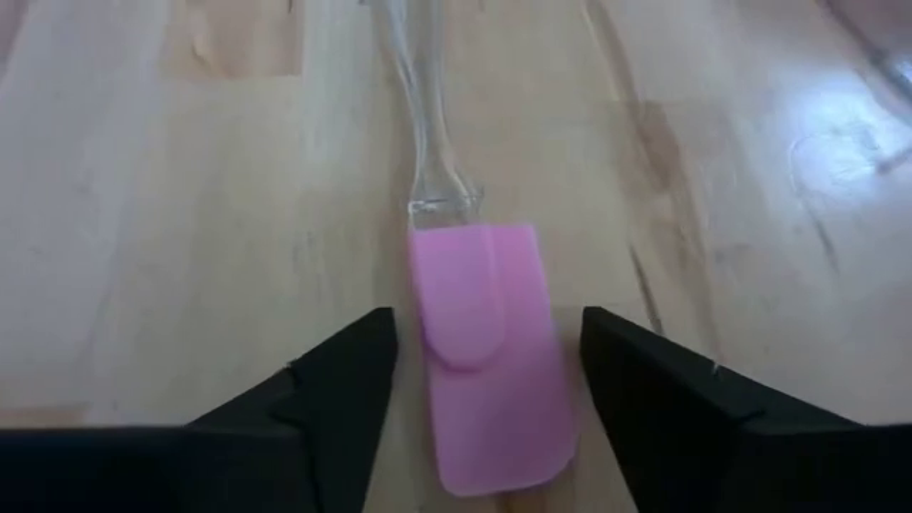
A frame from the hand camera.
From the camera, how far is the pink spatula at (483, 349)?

87 mm

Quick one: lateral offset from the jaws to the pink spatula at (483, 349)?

left 5 mm

